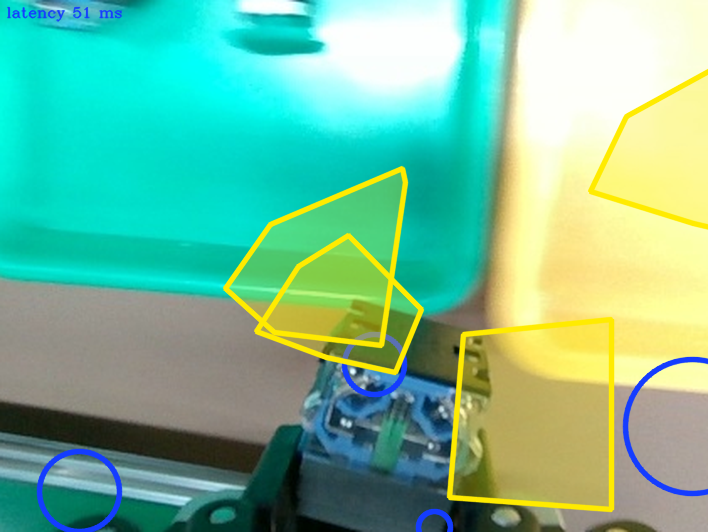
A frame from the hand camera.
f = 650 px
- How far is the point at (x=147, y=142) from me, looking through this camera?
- The camera is 32.9 cm from the point at (x=147, y=142).
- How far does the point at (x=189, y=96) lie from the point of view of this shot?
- It's 32.1 cm away.
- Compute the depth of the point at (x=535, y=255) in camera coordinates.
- Its depth is about 30.2 cm.
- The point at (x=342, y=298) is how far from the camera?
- It's 31.2 cm away.
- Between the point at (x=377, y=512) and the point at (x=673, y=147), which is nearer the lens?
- the point at (x=377, y=512)
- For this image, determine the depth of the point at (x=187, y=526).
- It's 12.2 cm away.
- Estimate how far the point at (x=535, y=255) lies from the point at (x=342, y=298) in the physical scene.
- It comes to 9.4 cm.
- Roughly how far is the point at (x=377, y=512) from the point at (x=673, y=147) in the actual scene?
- The distance is about 24.5 cm.
